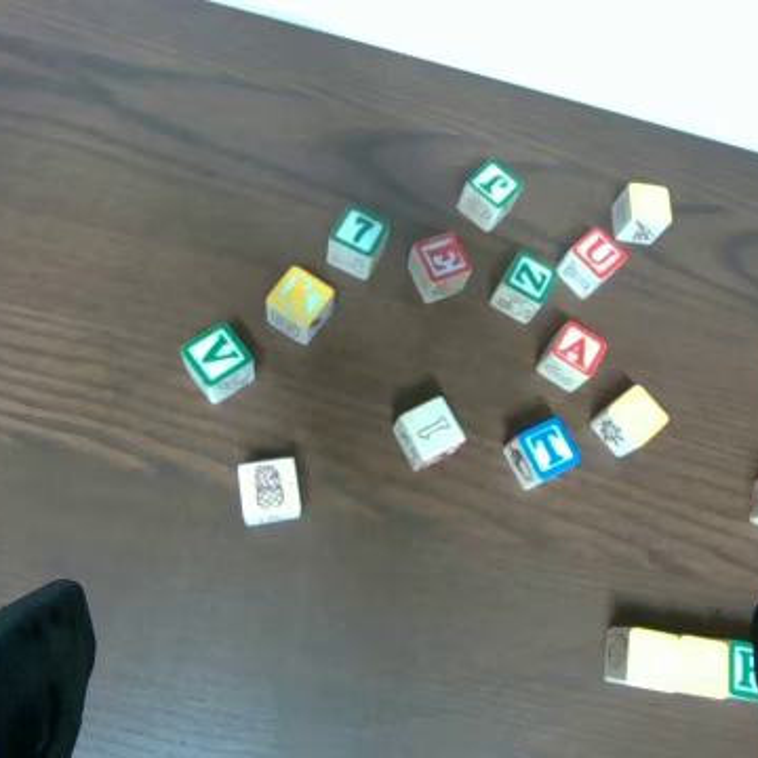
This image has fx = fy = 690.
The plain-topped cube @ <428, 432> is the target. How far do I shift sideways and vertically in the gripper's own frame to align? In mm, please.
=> right by 6 mm / down by 129 mm
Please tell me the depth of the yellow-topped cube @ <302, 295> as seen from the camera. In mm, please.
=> around 410 mm
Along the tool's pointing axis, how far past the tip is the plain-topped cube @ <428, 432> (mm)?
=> around 270 mm
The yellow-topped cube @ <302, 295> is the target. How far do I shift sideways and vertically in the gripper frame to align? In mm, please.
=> left by 69 mm / down by 63 mm
